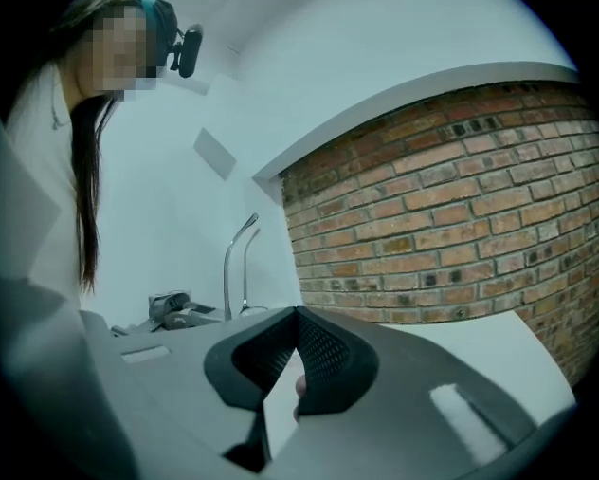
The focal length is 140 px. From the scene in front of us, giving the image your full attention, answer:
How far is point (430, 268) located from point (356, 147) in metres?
0.480

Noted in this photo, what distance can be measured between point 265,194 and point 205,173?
0.305 meters

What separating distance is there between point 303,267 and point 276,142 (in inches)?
20.88

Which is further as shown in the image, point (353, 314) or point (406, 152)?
point (353, 314)

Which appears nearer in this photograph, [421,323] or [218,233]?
[421,323]

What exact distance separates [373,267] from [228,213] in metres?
0.623

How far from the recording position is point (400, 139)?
358 mm

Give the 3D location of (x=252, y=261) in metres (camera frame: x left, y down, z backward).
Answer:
(0.189, 0.086, -0.558)

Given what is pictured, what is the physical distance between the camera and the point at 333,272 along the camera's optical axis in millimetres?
546

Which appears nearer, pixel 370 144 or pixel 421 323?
pixel 421 323

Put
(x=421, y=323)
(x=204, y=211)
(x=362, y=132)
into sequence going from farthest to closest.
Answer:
(x=204, y=211) → (x=362, y=132) → (x=421, y=323)

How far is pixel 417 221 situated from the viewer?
1.170 ft

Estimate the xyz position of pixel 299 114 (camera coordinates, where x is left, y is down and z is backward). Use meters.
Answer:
(-0.001, -0.432, -0.397)

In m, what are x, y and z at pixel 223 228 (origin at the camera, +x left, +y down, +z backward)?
(0.328, -0.051, -0.572)

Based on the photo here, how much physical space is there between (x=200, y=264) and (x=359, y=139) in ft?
2.520

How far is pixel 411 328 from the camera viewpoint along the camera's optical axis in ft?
1.127

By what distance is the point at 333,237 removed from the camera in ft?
1.762

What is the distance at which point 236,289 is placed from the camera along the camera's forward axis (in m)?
0.518

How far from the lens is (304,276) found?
25.26 inches

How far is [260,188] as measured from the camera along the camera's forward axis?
62.3 centimetres

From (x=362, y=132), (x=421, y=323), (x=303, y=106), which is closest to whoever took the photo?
(x=421, y=323)

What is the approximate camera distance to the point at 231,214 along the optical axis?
0.598 m

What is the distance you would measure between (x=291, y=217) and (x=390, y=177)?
440 mm
